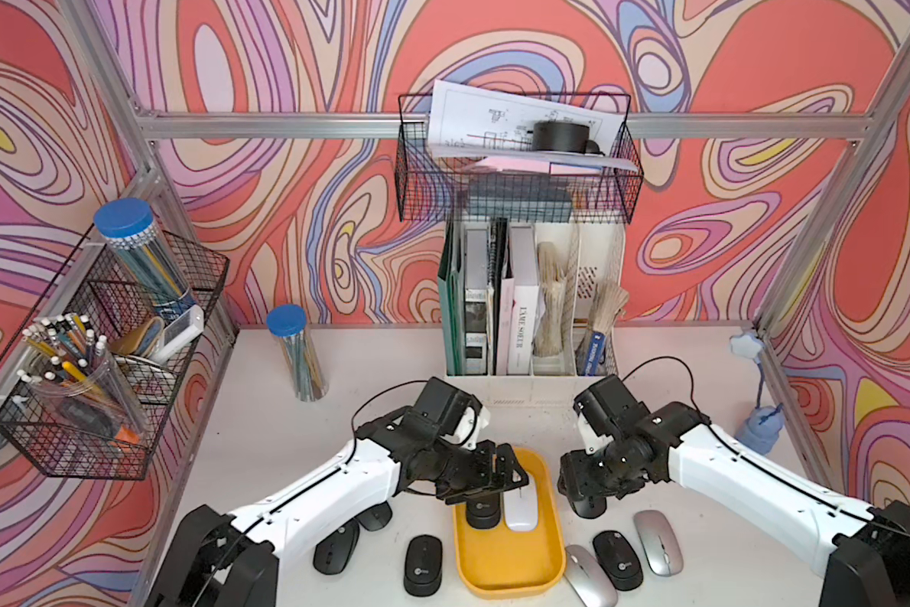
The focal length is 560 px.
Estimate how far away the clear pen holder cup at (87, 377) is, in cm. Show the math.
Physical size ≈ 9.5 cm
Opposite edges: (65, 410), (109, 344)
Size in pixels = sqrt((109 - 65)^2 + (410 - 344)^2) = 79 px
Distance from the camera = focal length * physical size / size in pixels = 560 * 9.5 / 79 = 67.3 cm
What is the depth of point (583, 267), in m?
1.15
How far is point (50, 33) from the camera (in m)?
0.75
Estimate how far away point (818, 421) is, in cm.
108.4
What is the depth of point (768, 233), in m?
1.10
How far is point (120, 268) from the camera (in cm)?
75.3
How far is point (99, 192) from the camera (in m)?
0.84
